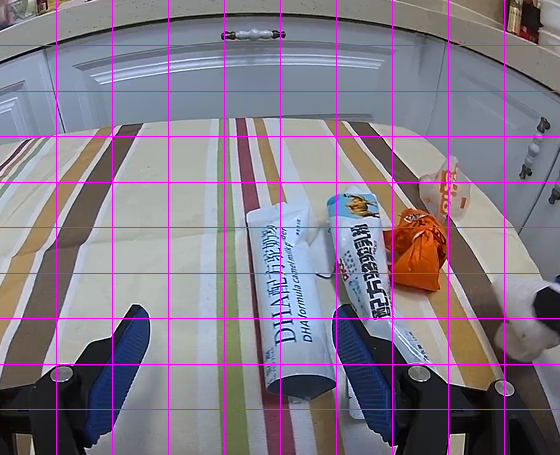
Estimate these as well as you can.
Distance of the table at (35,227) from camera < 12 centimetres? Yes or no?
No.
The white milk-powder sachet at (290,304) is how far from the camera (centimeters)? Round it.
14 centimetres.
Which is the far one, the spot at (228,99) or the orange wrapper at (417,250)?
The spot at (228,99).
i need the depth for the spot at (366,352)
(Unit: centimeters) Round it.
9 centimetres.
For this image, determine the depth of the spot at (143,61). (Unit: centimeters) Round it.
48 centimetres.
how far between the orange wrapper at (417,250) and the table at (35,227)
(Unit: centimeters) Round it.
28 centimetres.
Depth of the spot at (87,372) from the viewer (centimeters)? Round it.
7 centimetres.
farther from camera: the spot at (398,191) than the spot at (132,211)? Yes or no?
Yes.
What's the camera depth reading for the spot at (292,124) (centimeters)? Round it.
37 centimetres.
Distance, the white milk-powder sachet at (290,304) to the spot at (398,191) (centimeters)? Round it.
18 centimetres.
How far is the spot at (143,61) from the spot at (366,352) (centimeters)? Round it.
59 centimetres.
